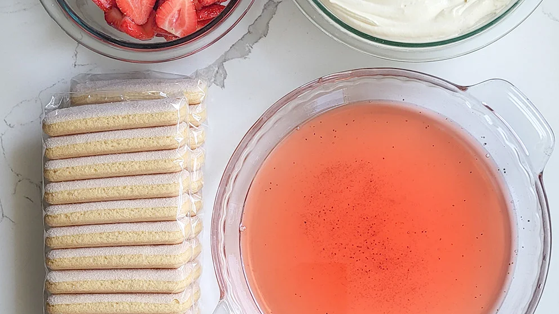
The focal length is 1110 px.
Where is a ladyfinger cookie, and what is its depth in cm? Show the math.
Pixel: (123, 280)
Edge pixels: (45, 282), (198, 274)
Apparent span = √((198 − 45)² + (282 − 274)²) = 153 px
Actual span ≈ 10.9 cm
Distance = focal length × actual span / apparent span = 1110 × 10.9 / 153 = 79.1 cm
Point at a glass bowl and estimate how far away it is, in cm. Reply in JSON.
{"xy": [513, 166], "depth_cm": 81.2}
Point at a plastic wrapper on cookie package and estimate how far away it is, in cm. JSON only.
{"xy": [122, 234], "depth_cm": 78.9}
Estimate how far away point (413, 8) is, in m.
0.745
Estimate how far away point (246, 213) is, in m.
0.821
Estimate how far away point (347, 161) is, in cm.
80.4
